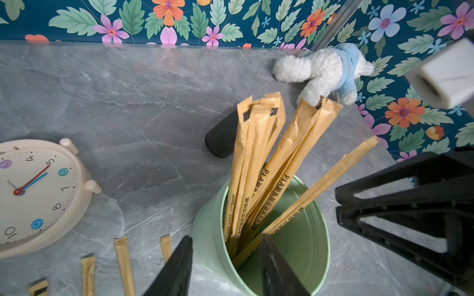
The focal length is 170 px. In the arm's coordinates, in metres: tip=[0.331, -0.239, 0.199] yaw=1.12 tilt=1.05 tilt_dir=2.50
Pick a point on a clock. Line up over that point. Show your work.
Clock: pixel (48, 187)
Spot straight below the gripper: (213, 245)
Gap right in the picture ≈ -0.183 m
Gap up in the picture ≈ 0.060 m
Picture right, in the arm's axes = (cos(yaw), sin(yaw)) = (cos(1.12), sin(1.12)) = (0.436, 0.900)
Picture up, in the arm's axes = (-sin(yaw), cos(yaw)) = (-0.900, 0.436)
Move = gap right × picture right + gap up × picture up = -0.183 × (0.436, 0.900) + 0.060 × (-0.900, 0.436) = (-0.134, -0.139) m
New position = tip + move = (0.331, -0.239) + (-0.134, -0.139) = (0.197, -0.378) m
Length of the move = √((-0.134)² + (-0.139)²) = 0.193 m
Lined up to begin with (within 0.02 m)? 0.193 ≥ 0.02, so no
